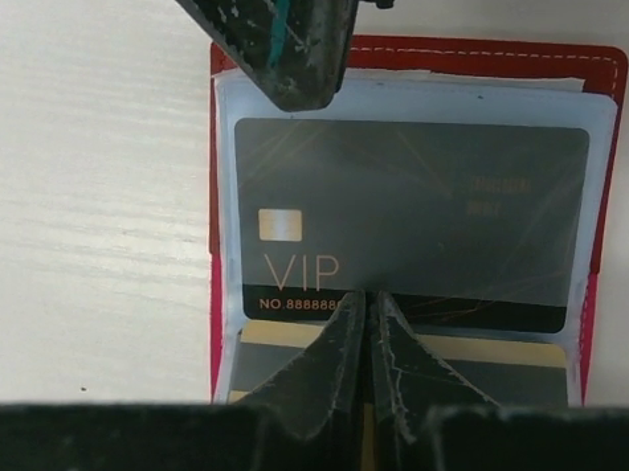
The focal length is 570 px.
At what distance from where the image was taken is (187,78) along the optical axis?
6.05 inches

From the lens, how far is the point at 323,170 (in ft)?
0.47

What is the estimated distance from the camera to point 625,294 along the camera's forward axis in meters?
0.15

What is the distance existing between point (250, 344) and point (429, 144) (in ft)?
0.23

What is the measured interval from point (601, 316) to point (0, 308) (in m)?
0.17

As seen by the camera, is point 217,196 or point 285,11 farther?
point 217,196

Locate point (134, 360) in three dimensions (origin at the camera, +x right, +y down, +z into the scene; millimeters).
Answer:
(-50, 35, 168)

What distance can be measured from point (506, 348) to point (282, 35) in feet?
0.33

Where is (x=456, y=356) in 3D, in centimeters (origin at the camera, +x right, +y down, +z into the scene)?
(3.7, 3.1, 14.5)

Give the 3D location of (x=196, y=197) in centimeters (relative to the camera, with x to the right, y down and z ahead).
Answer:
(-3.1, -1.0, 15.8)

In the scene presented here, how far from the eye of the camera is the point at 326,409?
0.07 metres

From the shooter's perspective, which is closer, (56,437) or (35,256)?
(56,437)

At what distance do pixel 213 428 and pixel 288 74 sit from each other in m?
0.07

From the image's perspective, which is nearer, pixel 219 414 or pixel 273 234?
pixel 219 414

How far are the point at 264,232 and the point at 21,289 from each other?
0.07m

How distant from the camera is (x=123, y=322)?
0.545 ft

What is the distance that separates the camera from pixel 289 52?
0.293 feet

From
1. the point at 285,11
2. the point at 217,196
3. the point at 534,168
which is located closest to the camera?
the point at 285,11

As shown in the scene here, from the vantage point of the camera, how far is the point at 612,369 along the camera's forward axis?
15.0 centimetres

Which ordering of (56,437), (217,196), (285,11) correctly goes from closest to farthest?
1. (56,437)
2. (285,11)
3. (217,196)

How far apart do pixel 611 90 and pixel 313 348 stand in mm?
100

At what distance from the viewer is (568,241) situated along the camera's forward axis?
0.14m

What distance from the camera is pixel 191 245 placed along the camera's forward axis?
6.31 inches
